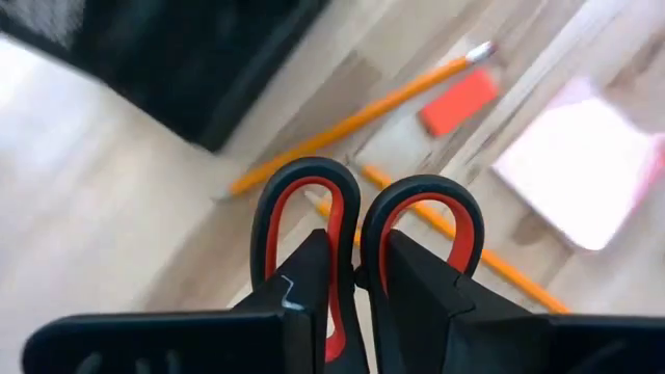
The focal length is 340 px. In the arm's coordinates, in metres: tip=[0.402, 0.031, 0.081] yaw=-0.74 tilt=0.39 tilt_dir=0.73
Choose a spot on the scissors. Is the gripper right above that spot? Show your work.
Scissors: at (310, 170)
Spot straight below the gripper: (365, 248)
Gap right in the picture: about -0.018 m
Gap up in the picture: about 0.024 m
Picture right, in the arm's axes = (cos(yaw), sin(yaw)) = (cos(-0.74), sin(-0.74)) = (0.738, -0.674)
Picture up, in the arm's axes = (-sin(yaw), cos(yaw)) = (0.674, 0.738)
Move = gap right * picture right + gap up * picture up = -0.018 * (0.738, -0.674) + 0.024 * (0.674, 0.738) = (0.003, 0.030) m
Target = tip + move = (0.402, 0.031) + (0.003, 0.030) = (0.405, 0.061) m
Distance to move = sqrt(0.003^2 + 0.030^2) = 0.030 m
Lined up (within 0.02 m)? 0.030 >= 0.02, so no
